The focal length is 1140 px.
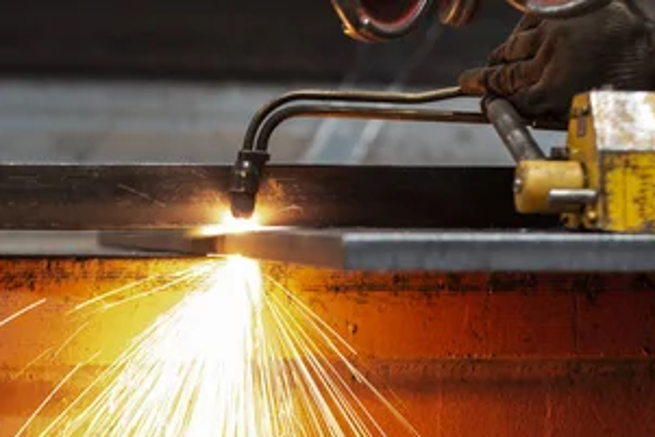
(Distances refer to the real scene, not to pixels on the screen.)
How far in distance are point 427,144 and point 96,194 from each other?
235cm

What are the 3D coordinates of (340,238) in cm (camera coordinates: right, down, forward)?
(1, 2, 102)

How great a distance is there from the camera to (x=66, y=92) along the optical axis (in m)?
3.51

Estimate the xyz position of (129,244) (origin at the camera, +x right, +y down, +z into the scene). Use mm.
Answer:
(-381, 50, 2165)

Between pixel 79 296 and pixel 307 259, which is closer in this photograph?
pixel 307 259

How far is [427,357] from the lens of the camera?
1.58 metres

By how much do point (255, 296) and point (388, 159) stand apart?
7.15 feet

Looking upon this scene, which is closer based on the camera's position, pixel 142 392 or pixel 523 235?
pixel 523 235

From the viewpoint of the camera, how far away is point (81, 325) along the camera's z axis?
1.47 meters

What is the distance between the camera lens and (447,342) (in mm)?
1578

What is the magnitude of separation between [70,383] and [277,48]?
2290mm

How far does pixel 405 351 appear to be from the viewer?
1564 mm

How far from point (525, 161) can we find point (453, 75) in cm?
253

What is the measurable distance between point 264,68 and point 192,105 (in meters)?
0.26

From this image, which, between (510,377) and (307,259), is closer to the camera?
(307,259)

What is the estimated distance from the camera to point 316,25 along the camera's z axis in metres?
3.65

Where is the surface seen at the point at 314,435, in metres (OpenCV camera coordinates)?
(-0.02, 0.30, 1.56)

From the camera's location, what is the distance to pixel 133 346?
150 centimetres

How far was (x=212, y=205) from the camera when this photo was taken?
1.50 m

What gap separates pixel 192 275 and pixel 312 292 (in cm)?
16

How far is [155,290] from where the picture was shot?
150cm
